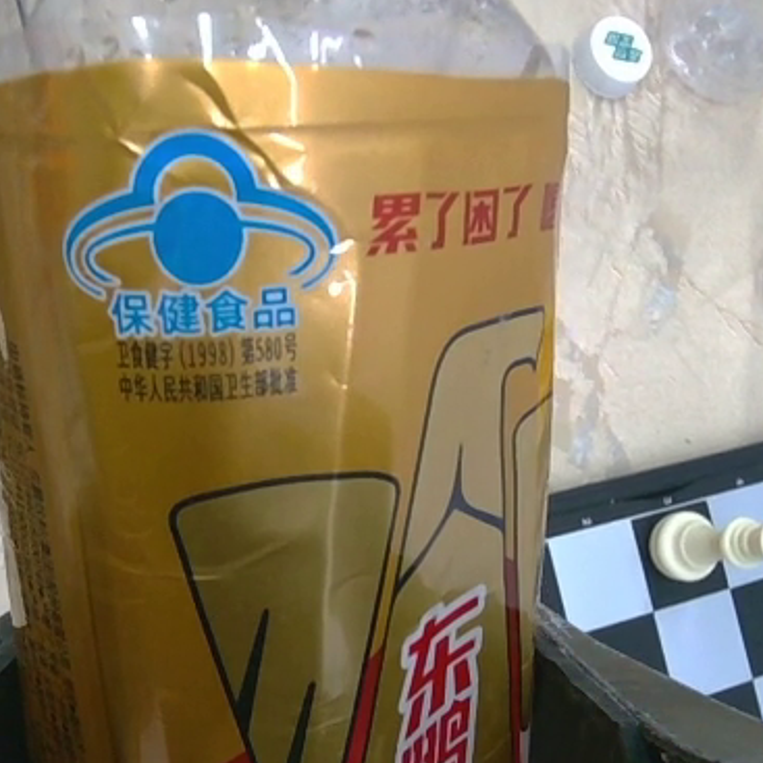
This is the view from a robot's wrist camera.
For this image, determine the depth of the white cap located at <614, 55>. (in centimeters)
33.5 cm

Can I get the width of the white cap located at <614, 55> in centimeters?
3.4 cm

